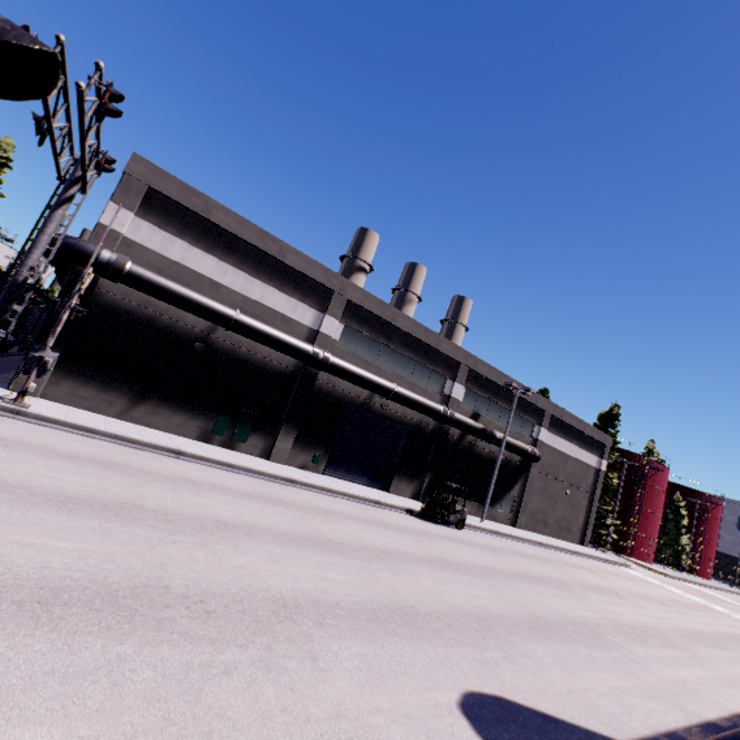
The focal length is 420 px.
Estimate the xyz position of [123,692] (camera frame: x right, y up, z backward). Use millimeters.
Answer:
(-2302, -3012, -4119)

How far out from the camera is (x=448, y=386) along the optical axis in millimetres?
29290

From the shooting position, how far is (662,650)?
12335 millimetres

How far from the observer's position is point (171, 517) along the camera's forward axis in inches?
368

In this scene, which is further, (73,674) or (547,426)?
(547,426)

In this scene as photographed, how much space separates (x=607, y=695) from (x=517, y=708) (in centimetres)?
292

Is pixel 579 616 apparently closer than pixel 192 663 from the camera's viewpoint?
No

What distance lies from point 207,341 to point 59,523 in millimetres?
14058

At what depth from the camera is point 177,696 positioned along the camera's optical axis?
4.29 m

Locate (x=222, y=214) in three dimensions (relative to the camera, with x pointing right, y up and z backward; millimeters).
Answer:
(-7125, 7563, -20205)

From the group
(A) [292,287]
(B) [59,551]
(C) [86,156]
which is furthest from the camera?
(A) [292,287]

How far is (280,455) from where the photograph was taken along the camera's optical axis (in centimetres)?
2256

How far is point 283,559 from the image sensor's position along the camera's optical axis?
9124 millimetres

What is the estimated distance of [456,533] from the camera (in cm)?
2159

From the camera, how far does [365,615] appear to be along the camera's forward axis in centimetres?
769

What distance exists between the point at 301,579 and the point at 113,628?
12.8ft

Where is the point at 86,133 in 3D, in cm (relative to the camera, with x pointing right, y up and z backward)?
(-786, 659, -1166)

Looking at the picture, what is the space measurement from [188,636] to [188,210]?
62.3 ft

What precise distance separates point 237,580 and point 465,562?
10.4 metres

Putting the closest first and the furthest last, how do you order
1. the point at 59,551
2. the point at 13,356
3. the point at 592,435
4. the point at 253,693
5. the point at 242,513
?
the point at 253,693, the point at 59,551, the point at 242,513, the point at 13,356, the point at 592,435

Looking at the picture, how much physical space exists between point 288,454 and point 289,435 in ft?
3.26

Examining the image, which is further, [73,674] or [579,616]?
[579,616]

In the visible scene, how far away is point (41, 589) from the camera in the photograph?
5.27 metres
